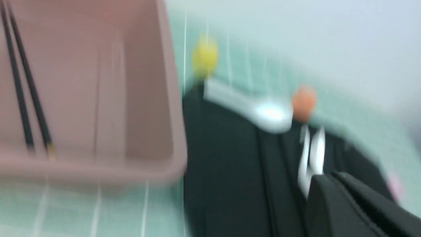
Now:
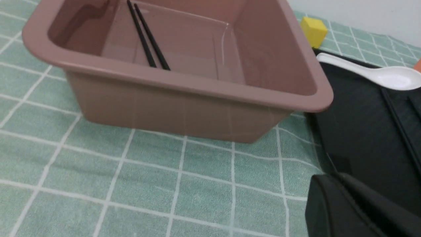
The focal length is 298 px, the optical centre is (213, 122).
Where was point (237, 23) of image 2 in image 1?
[132, 57]
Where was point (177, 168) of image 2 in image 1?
[32, 226]
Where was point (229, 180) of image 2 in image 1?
[88, 235]
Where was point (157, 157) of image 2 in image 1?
[11, 213]
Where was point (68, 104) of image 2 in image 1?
out of view
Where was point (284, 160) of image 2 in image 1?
[149, 207]
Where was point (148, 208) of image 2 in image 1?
out of view
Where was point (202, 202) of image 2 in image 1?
out of view
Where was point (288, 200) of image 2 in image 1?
out of view
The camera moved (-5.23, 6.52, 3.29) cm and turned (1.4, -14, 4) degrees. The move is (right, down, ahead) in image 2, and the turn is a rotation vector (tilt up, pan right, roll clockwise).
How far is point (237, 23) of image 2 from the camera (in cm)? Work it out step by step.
Match in image 1: (132, 57)
Lens distortion: small
Corrected for the turn = (132, 57) rotated by (-1.4, 14, -4) degrees = (203, 70)
Shift in y = 70 − 23 = 47 px
Pixels from centre = 70 − 122 = -52 px
Depth = (focal length × move down − pixels from centre × move ahead) / shift = (298 × 6.52 − (-52) × 3.29) / 47 = (1942.96 − (-171.08)) / 47 = 2114.04 / 47 = 45.0 cm
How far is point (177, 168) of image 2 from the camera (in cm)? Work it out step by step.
Match in image 1: (32, 226)
Lens distortion: small
Corrected for the turn = (32, 226) rotated by (-1.4, 14, -4) degrees = (126, 232)
Shift in y = 232 − 168 = 64 px
Pixels from centre = 232 − 122 = 110 px
Depth = (focal length × move down − pixels from centre × move ahead) / shift = (298 × 6.52 − 110 × 3.29) / 64 = (1942.96 − 361.9) / 64 = 1581.06 / 64 = 24.7 cm
